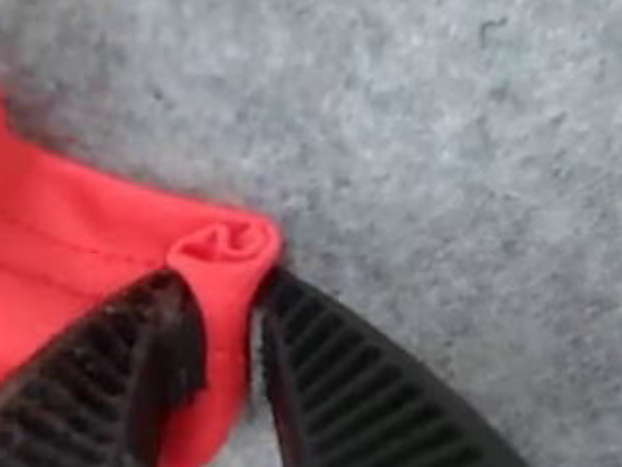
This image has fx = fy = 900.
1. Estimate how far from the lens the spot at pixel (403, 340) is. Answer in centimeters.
Looks like 12.7 cm.
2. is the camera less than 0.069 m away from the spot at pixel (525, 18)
no
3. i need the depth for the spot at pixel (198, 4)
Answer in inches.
Close to 4.2 in.
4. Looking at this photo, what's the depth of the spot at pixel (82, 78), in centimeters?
Maybe 10.9 cm.
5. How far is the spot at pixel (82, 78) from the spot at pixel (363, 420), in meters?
I'd say 0.052 m.
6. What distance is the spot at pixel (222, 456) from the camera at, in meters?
It's roughly 0.130 m from the lens.
